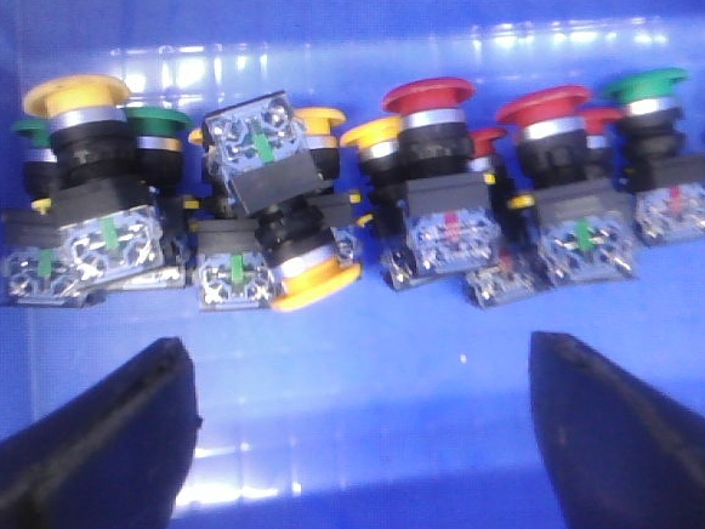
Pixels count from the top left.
Question: What depth does the camera see the surface at (x=575, y=352) at?
Options: 28 centimeters | 10 centimeters | 14 centimeters | 20 centimeters
Answer: 10 centimeters

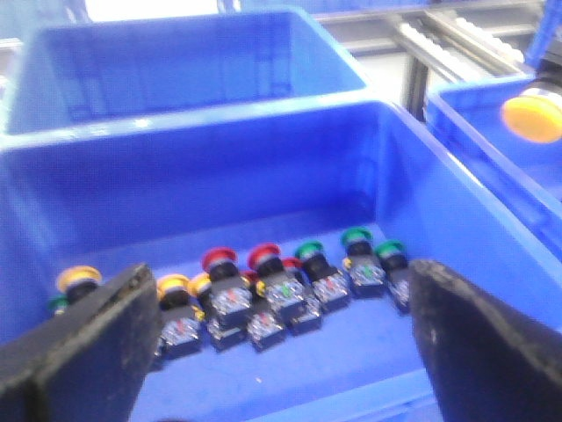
Question: What depth does the camera see the surface at (x=217, y=156) at?
Options: 23 centimeters | 48 centimeters | 201 centimeters | 98 centimeters
Answer: 48 centimeters

